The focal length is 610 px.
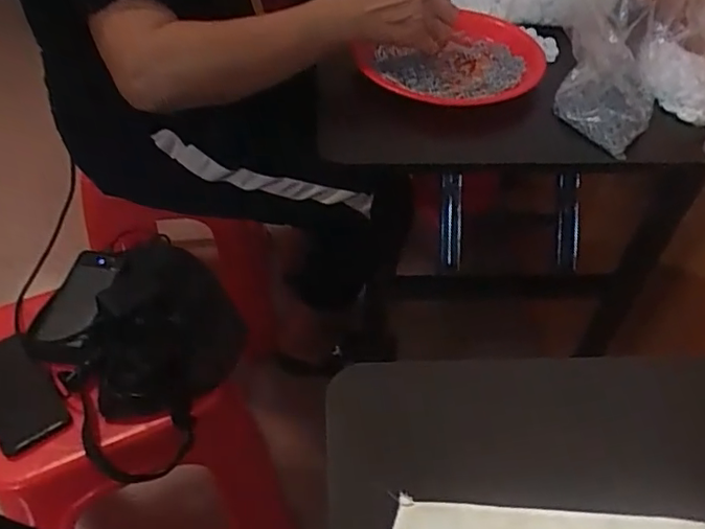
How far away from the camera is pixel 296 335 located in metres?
1.362

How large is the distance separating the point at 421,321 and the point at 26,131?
69.1 cm

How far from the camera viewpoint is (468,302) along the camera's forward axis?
87.3 cm

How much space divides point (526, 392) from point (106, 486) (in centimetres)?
52.7

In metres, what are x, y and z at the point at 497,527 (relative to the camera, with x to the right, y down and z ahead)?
(0.091, 0.166, 0.384)

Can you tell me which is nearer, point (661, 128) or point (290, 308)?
point (661, 128)

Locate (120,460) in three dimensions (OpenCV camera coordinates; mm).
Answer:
(-285, 242, 749)

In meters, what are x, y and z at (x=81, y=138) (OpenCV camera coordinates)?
(-0.447, -0.207, 1.001)

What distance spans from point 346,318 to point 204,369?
539 mm

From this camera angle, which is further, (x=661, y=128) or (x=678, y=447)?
(x=661, y=128)

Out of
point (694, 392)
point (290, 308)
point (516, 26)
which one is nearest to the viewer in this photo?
point (694, 392)

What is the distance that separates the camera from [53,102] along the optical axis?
3.172ft

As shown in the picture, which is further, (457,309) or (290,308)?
(290,308)

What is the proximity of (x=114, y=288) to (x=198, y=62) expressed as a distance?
31.9cm

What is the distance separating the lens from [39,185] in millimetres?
993

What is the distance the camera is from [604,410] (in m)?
0.496

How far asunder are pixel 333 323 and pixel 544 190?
2.063ft

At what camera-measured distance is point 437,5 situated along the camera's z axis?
74.5 centimetres

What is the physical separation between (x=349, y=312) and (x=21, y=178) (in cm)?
65.6

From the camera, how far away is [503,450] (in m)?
0.528

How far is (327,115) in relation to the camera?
0.784 meters

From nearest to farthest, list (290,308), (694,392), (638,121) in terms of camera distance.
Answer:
(694,392)
(638,121)
(290,308)

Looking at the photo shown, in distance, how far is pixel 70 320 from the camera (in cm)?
83.2
